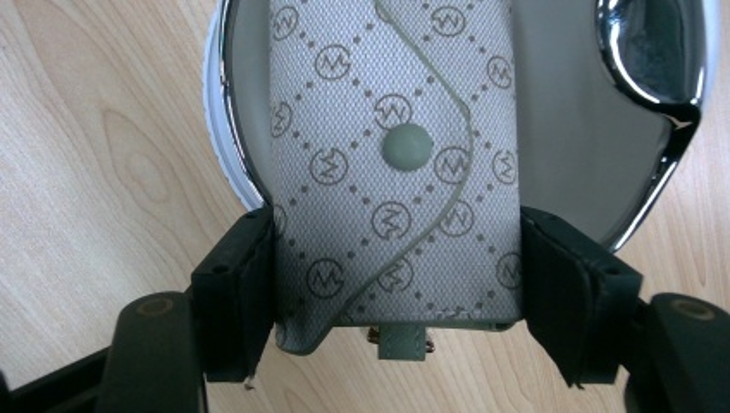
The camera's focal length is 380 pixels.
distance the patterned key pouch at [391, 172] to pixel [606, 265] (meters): 0.041
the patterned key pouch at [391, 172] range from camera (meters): 0.073
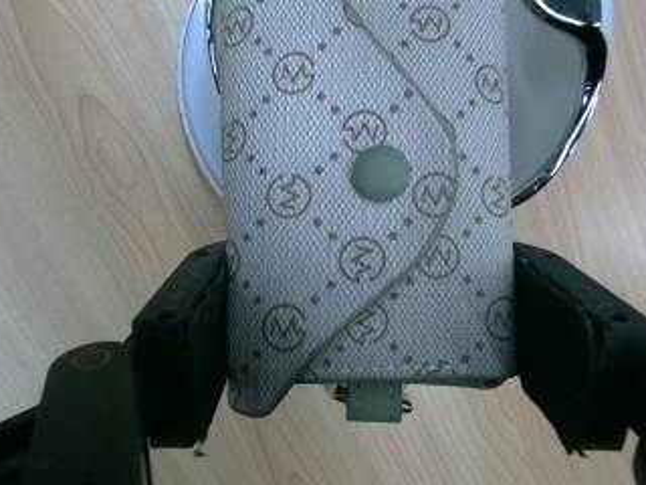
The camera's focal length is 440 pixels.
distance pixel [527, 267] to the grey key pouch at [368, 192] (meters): 0.032
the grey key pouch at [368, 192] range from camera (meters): 0.073
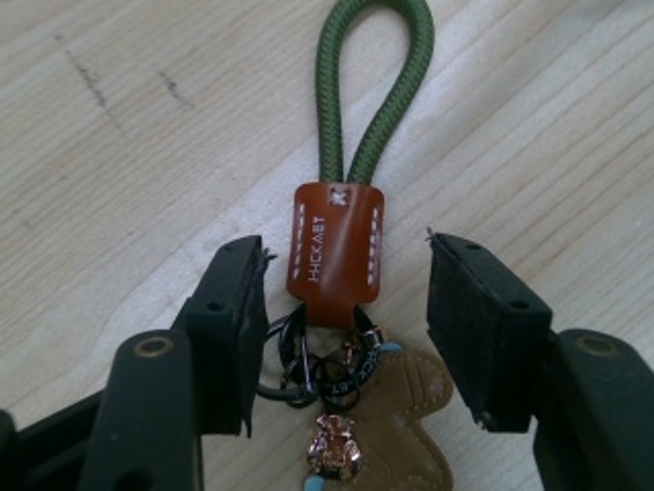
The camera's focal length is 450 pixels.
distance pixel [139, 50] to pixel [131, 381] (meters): 0.116
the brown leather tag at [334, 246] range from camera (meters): 0.120
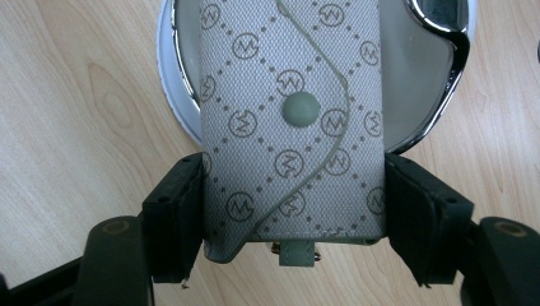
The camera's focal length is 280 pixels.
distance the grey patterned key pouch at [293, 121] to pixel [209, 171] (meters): 0.026
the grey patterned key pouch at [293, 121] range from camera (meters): 0.073
